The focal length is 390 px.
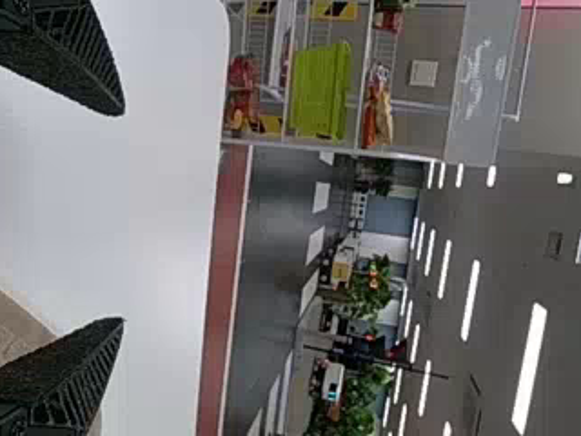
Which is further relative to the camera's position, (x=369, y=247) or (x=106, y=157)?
(x=369, y=247)

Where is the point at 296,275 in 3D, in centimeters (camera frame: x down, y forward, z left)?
(87.9, 607.0, -9.7)

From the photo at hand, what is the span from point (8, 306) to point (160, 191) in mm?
185

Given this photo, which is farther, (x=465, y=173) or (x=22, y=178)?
(x=465, y=173)

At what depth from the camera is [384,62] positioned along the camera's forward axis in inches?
79.56

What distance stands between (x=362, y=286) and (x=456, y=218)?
2.766 metres

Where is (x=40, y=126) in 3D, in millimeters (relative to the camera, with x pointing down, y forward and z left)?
(-59, 245, 159)

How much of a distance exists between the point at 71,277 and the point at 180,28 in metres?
0.258

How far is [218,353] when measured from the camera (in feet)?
10.038

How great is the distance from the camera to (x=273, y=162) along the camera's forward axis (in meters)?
3.930

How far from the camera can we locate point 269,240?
4208 millimetres

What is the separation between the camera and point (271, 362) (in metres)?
5.077

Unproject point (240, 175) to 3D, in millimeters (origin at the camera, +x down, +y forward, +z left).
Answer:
(-327, 3004, 382)

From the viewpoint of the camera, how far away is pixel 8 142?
0.737 feet

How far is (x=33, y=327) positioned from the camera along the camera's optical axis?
252 millimetres

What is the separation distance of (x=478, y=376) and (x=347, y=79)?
527.7 cm

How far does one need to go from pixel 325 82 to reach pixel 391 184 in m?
11.428

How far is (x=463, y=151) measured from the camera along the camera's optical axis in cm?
159.7

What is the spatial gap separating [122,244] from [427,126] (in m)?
1.935

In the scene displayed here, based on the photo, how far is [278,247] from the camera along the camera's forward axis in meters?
4.631

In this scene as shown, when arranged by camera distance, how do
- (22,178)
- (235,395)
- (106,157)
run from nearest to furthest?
(22,178)
(106,157)
(235,395)

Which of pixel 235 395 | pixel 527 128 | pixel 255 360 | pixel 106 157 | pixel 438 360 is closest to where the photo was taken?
pixel 106 157

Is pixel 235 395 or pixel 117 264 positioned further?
pixel 235 395
